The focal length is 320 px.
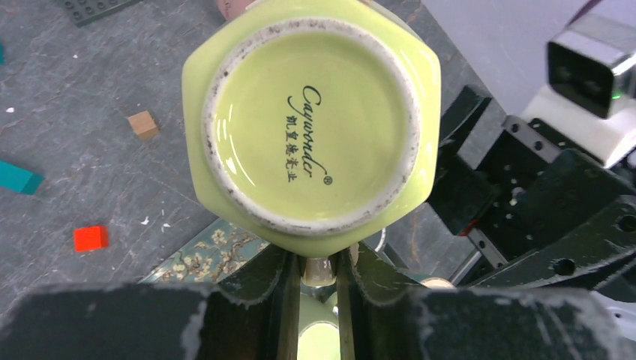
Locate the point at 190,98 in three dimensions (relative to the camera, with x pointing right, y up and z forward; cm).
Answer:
(-2.9, 1.8, 7.1)

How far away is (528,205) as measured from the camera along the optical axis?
0.198 m

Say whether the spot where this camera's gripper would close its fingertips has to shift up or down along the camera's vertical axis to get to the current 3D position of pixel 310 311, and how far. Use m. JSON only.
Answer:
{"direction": "down", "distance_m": 0.127}

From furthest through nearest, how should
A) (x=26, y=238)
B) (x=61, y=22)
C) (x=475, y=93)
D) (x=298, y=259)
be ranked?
(x=61, y=22) > (x=26, y=238) > (x=475, y=93) > (x=298, y=259)

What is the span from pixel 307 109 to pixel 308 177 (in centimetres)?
1.5

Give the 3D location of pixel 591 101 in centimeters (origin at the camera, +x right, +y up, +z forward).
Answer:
(14.4, 4.3, 17.3)

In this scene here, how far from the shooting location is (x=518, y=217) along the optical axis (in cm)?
20.8

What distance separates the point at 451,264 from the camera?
0.520 m

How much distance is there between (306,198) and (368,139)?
0.064ft

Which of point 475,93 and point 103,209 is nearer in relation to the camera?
point 475,93

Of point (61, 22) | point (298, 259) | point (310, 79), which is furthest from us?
point (61, 22)

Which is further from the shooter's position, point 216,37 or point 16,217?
point 16,217

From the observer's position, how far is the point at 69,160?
391 mm

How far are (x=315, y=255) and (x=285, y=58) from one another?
4.9 cm

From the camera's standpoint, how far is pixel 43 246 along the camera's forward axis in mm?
369

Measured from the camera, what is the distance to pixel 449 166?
247mm

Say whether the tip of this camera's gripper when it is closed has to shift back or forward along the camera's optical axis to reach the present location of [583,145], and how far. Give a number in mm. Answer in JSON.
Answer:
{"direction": "forward", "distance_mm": 33}

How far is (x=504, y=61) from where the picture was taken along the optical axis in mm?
589

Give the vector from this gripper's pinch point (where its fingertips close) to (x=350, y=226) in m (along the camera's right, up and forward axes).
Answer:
(0.008, 0.008, -0.074)

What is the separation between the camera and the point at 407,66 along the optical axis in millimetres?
67

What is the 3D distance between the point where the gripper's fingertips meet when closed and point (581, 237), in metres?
0.130

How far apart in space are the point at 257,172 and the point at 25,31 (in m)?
0.520

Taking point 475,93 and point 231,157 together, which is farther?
point 475,93

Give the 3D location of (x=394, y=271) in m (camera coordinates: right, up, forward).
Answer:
(0.019, -0.023, 0.084)

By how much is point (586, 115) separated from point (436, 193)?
109 millimetres

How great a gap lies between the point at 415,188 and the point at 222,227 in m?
0.384

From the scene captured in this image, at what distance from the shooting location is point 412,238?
0.510 meters
